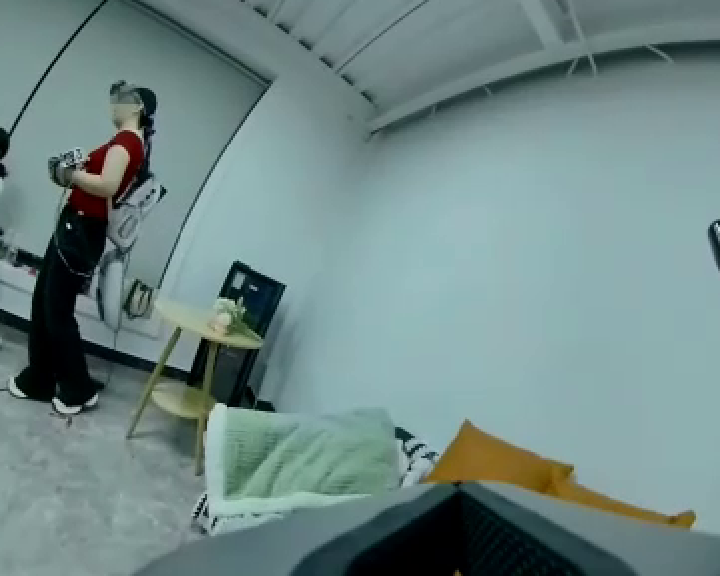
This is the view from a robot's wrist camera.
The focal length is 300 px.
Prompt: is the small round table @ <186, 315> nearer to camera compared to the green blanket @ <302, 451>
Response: nope

